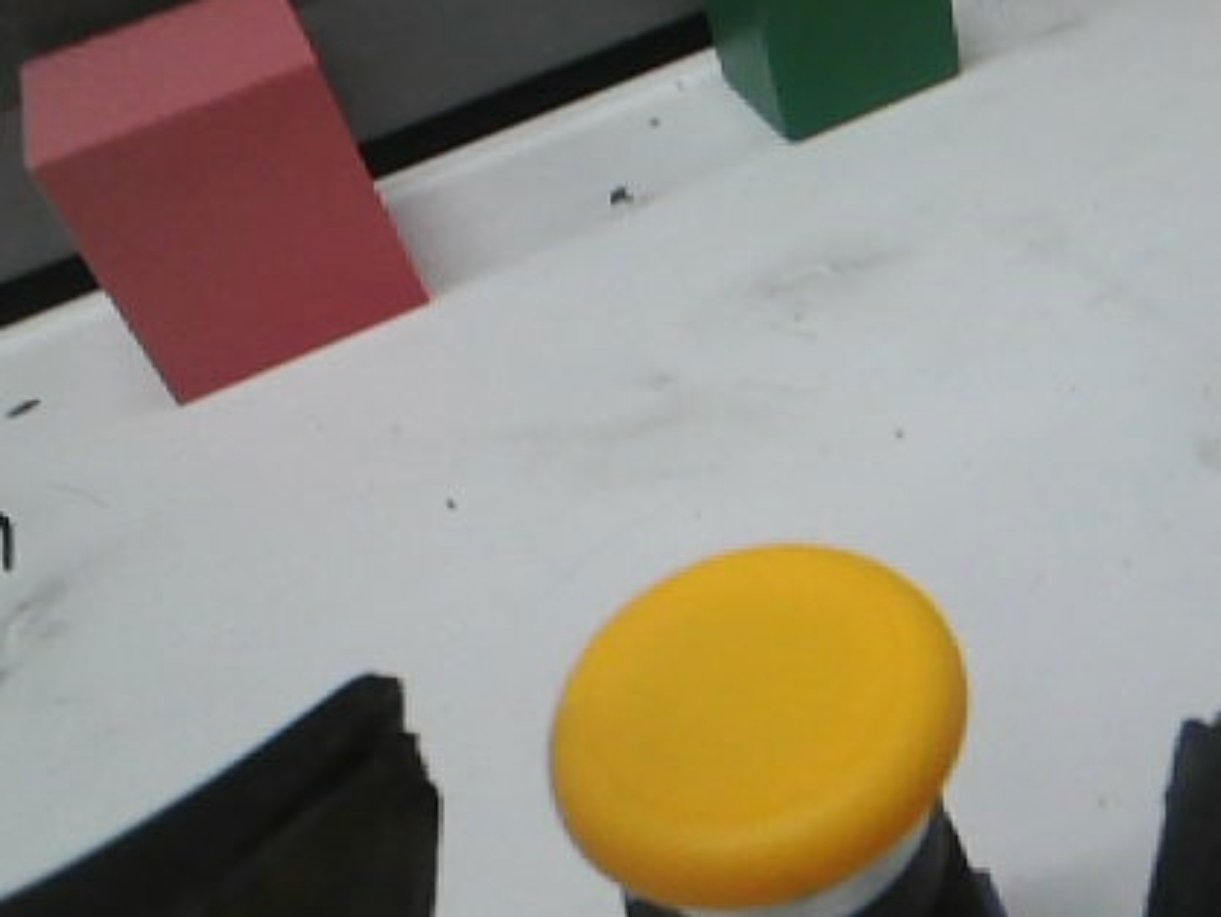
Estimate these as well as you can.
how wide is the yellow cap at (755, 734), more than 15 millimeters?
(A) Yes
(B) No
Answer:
A
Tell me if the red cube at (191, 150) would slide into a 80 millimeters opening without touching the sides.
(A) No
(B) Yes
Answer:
B
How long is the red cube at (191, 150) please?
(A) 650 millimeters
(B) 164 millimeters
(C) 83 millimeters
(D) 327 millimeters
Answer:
C
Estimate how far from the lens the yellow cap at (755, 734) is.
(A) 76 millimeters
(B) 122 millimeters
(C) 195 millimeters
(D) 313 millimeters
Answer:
B
